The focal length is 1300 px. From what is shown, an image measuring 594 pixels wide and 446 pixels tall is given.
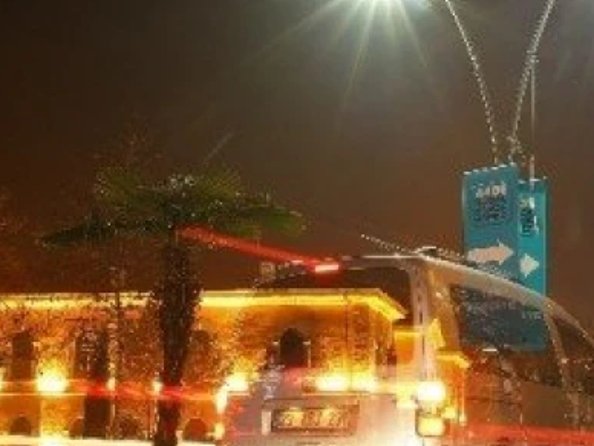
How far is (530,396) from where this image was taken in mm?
12712

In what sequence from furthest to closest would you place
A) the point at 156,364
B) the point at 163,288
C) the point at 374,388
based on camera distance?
the point at 156,364
the point at 163,288
the point at 374,388

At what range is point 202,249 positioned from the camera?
17.8 m

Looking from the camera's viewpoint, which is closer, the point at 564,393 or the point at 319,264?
the point at 319,264

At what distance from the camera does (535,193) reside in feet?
75.3

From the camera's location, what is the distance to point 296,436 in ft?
37.6

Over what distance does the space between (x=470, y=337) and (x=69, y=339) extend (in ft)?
139

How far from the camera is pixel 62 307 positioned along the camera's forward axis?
55.2 m

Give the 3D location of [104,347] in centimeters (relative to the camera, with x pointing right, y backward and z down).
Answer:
(-354, -2462, 231)

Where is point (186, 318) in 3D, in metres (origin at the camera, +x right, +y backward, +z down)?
(-1.36, -16.36, 1.18)

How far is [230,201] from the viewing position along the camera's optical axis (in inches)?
621

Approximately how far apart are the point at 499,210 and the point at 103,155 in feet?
49.9

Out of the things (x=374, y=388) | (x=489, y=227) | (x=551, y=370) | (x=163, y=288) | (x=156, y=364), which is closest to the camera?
(x=374, y=388)

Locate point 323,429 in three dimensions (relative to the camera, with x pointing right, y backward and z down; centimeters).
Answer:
(24, -1136, 181)

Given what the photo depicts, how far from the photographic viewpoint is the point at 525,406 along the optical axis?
1258cm

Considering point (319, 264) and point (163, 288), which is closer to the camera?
point (319, 264)

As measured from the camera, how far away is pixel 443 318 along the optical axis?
37.1 ft

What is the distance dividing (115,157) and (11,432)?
102 feet

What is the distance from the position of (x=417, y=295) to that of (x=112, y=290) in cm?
2953

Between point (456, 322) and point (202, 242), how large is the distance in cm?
570

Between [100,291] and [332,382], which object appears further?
[100,291]

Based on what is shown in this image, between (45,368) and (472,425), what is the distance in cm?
5174

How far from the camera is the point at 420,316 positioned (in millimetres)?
11117
